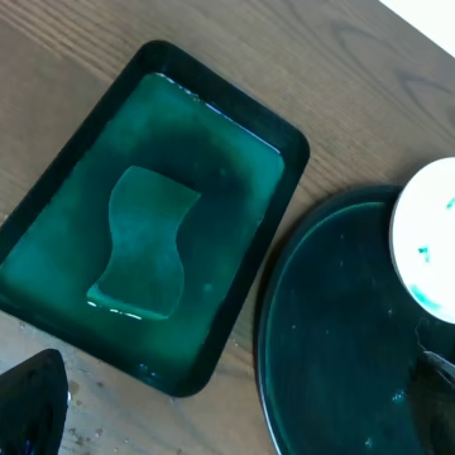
Q1. how far left or right do the fingers have to go to be in line with the green tray @ (121,258)
Tell me briefly.
A1. That's 9.7 cm to the left.

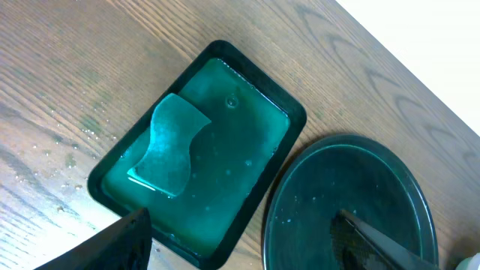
Q2. how far left or right do the fingers have to go to be in line with the green tray @ (259,115)
Tell me briefly.
A2. That's 2.8 cm to the right.

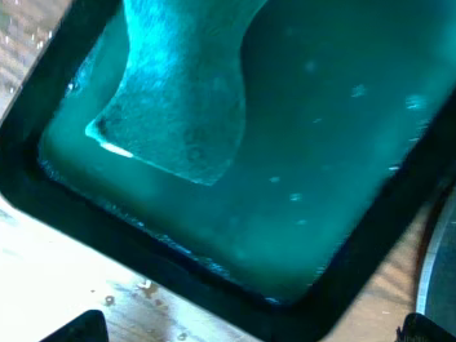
Q3. how far left or right do the fingers have to go to be in line with the black tray @ (292,325)
Tell me briefly.
A3. That's 2.3 cm to the right.

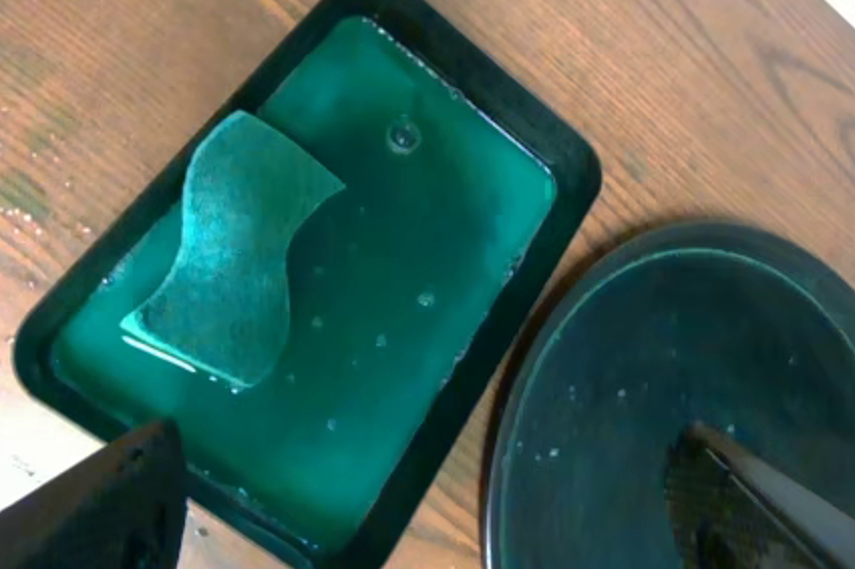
Q4. how far left or right do the fingers have to go to be in line with the green tray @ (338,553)
Tell me briefly.
A4. That's 4.2 cm to the left.

